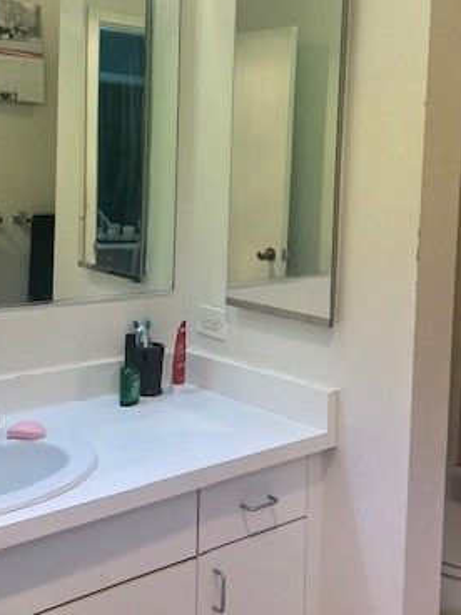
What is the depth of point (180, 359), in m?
1.875
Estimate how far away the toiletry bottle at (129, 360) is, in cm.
174.5
